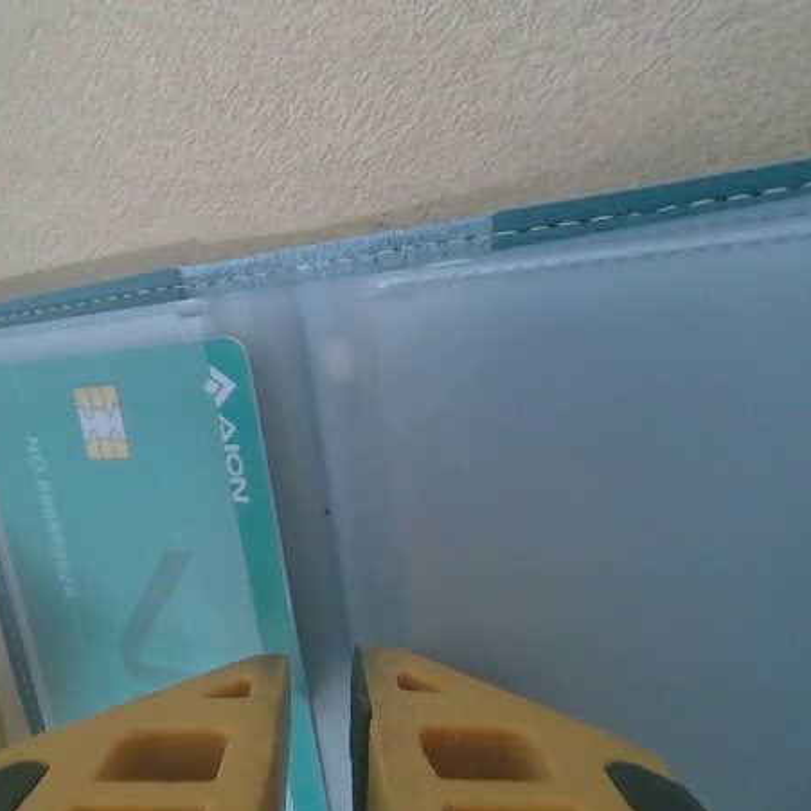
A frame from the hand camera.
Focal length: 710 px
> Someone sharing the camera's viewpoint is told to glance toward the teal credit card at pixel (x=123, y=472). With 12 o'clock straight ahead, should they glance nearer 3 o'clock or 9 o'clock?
9 o'clock.
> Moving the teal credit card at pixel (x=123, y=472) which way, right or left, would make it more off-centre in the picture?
Left.
